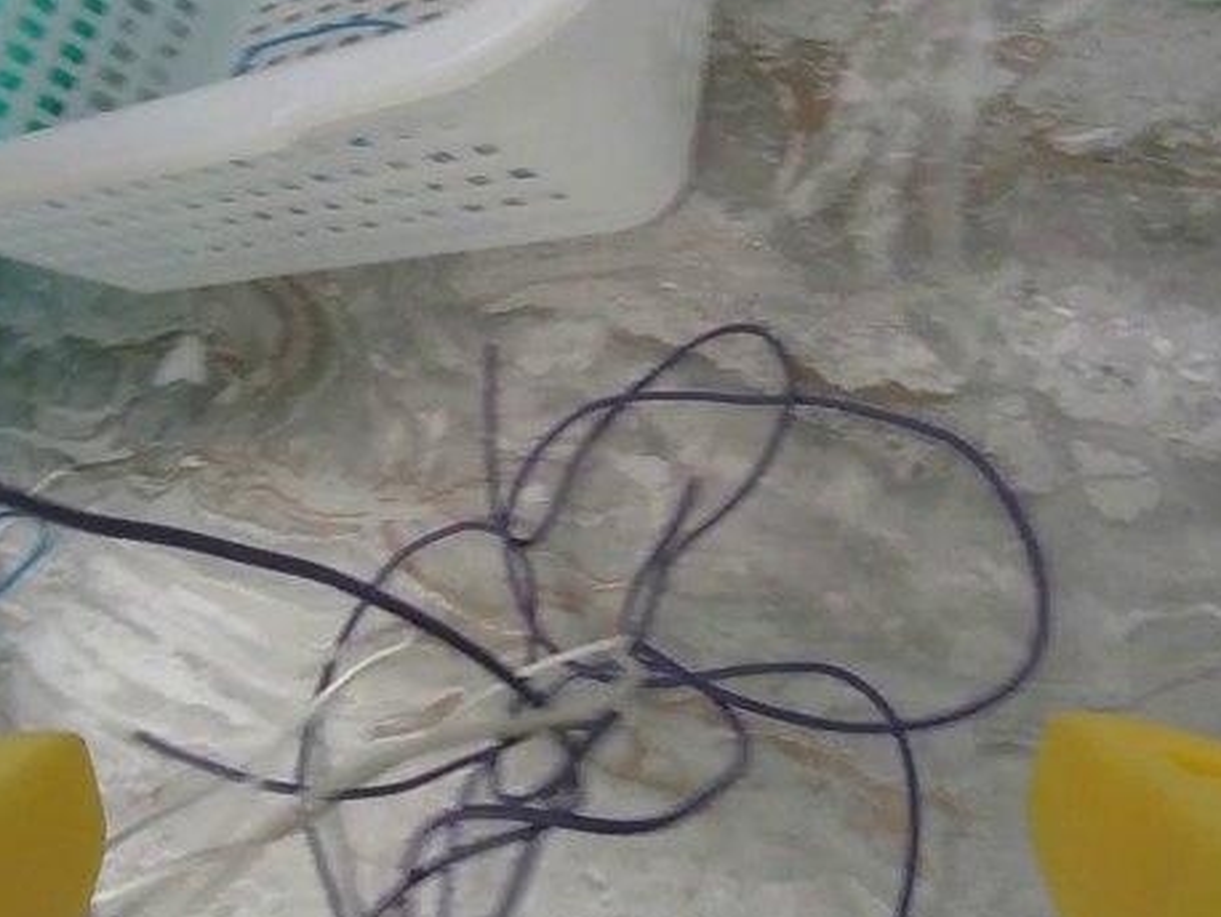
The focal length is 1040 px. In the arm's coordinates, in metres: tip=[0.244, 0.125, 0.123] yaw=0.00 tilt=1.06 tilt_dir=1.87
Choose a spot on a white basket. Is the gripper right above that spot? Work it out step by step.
White basket: at (363, 89)
Spot straight below the gripper: (862, 875)
Offset right in the picture: about -0.033 m
Offset up in the picture: about 0.104 m
Picture right, in the arm's axes = (cos(yaw), sin(yaw)) = (cos(0.00), sin(0.00)) = (1.000, 0.000)
Picture up, in the arm's axes = (-sin(yaw), cos(yaw)) = (0.000, 1.000)
Move = offset right * picture right + offset up * picture up = -0.033 * (1.000, 0.000) + 0.104 * (0.000, 1.000) = (-0.033, 0.104) m
Target = tip + move = (0.244, 0.125) + (-0.033, 0.104) = (0.211, 0.229) m
Length of the move = sqrt((-0.033)^2 + 0.104^2) = 0.109 m
Lined up (within 0.02 m)? 0.109 >= 0.02, so no
